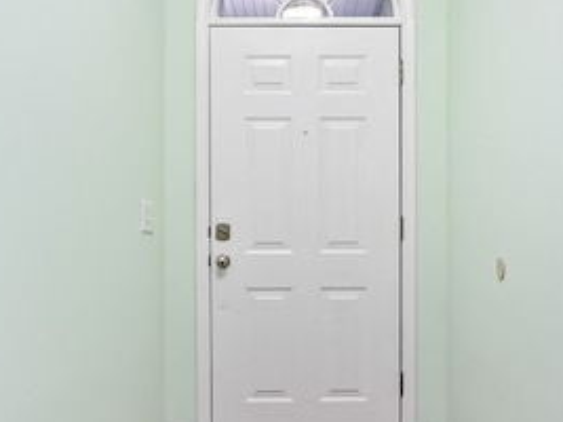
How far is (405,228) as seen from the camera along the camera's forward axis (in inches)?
103

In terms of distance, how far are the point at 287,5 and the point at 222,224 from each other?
1064 millimetres

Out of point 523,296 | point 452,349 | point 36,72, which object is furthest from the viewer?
point 452,349

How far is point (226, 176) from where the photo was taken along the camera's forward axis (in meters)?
2.66

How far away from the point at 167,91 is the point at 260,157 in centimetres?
51

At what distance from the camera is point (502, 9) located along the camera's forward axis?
196 centimetres

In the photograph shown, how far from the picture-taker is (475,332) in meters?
2.19

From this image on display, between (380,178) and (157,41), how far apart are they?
114 centimetres

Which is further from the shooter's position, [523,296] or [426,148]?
[426,148]

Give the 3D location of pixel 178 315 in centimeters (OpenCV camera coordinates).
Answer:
(-46, 48, 263)

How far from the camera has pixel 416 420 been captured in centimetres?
257

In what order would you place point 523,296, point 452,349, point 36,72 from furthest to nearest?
point 452,349 → point 523,296 → point 36,72

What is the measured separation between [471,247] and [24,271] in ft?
5.27

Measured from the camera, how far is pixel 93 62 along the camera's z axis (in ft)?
6.01

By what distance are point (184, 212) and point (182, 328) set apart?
1.72 feet

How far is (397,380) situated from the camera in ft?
8.52

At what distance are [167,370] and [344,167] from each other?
47.9 inches

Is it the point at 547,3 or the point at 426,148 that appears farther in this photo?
the point at 426,148

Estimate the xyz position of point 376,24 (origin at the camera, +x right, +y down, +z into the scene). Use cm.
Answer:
(44, -84, 268)

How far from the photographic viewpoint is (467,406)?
2.27 meters

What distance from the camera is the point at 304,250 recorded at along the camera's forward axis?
264cm

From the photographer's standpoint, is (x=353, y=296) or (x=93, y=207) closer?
(x=93, y=207)

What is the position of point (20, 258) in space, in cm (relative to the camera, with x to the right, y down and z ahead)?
(-58, 11, 133)
